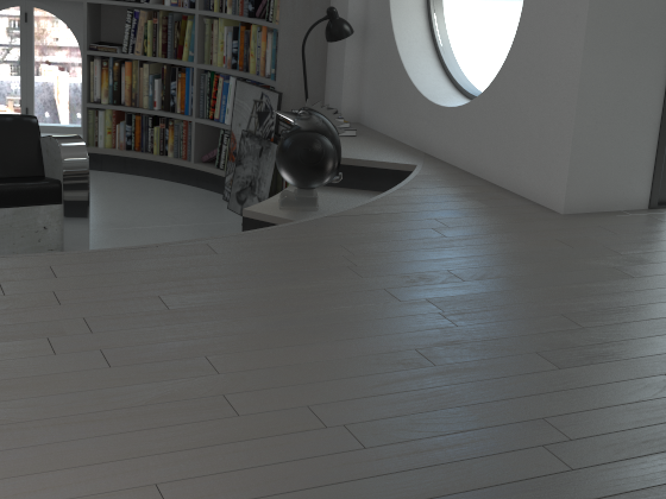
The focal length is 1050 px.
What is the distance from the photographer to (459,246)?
14.2 ft

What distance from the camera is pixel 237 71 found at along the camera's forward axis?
23.9ft

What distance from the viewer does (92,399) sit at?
2.80 meters

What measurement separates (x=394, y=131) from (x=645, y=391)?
3609 millimetres

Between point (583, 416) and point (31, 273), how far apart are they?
76.6 inches

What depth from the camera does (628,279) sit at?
4.04m

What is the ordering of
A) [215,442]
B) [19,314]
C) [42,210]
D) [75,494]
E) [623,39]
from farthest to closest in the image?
[42,210], [623,39], [19,314], [215,442], [75,494]

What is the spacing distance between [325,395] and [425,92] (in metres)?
3.51

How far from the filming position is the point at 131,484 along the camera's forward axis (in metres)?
2.41

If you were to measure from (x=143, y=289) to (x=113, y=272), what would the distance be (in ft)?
0.66

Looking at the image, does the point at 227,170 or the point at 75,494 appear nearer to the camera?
the point at 75,494

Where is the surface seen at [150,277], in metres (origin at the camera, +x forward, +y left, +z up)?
(3.73, 0.64, -0.10)

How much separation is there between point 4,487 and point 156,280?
4.61 feet

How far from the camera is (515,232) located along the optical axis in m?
4.59

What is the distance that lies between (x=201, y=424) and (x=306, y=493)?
16.2 inches

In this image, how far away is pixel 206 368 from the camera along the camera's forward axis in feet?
9.91

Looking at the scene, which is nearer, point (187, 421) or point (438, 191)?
point (187, 421)

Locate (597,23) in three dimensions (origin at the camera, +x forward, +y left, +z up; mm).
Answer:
(4694, -1200, 1028)

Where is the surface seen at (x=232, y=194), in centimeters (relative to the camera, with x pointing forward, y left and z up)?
(721, 68, 38)

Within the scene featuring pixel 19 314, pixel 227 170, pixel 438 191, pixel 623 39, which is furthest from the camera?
pixel 227 170

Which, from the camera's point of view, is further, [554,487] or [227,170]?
[227,170]

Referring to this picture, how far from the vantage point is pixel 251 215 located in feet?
17.4

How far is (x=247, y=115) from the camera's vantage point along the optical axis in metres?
7.14
